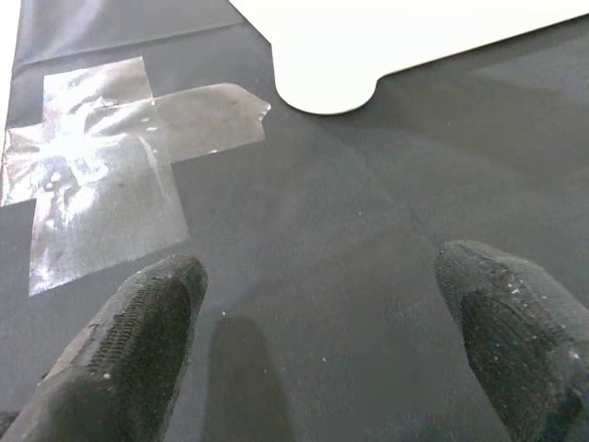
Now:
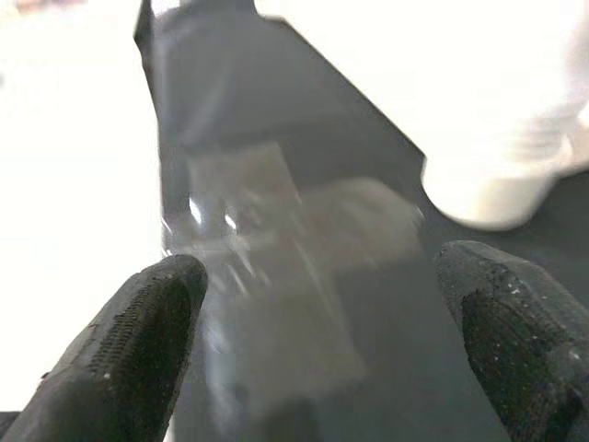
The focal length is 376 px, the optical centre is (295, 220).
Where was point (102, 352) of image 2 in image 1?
on the gripper
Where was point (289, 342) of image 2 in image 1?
[117, 221]
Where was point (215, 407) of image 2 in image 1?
[30, 282]
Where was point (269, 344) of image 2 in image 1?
[97, 226]
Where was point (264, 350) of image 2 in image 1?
[92, 231]
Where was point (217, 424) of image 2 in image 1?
[29, 295]
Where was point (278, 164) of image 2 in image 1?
[138, 73]
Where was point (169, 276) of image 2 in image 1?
on the gripper
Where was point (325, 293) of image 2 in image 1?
[161, 177]
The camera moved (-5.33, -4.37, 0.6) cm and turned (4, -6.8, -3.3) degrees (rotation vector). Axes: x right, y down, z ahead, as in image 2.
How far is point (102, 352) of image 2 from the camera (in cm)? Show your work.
Match in image 1: it moves with the camera, so can't triangulate
Depth ≈ 6.2 cm
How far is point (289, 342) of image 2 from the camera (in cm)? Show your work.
Match in image 1: (117, 221)
Lens distortion: small
With the camera's turn undone = (117, 221) rotated by (-4, 6.8, 3.3) degrees = (168, 238)
Disparity in x = 168 − 289 = -121 px
Pixels from centre = 168 − 295 = -127 px
Depth = (focal length × move right − pixels from centre × move ahead) / disparity = (376 × (-5.33) − (-127) × 0.6) / (-121) = (-2004.08 − (-76.2)) / (-121) = -1927.88 / (-121) = 15.9 cm
